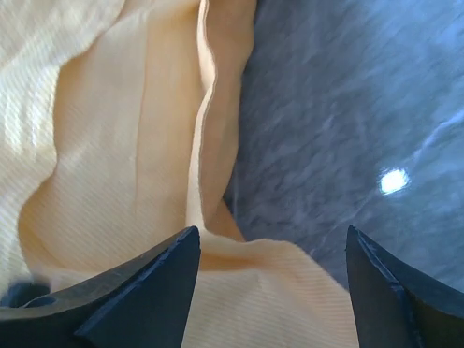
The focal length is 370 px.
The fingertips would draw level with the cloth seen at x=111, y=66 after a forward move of 3.6 inches.
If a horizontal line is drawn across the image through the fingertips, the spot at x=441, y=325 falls below it.
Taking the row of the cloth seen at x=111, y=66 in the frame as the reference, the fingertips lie below it.
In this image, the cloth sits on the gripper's left.
